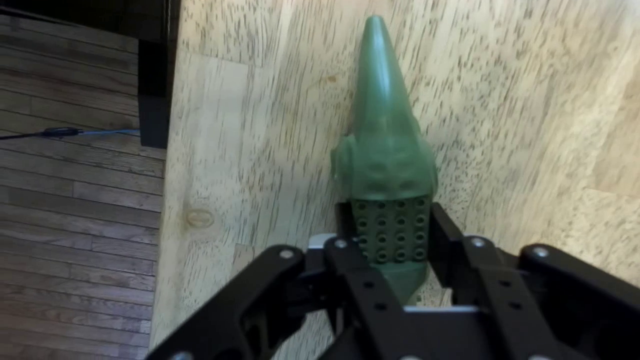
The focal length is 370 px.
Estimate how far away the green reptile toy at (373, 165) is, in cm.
15.7
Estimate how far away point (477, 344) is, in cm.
8.5
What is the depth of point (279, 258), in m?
0.12
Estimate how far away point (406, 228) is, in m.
0.15
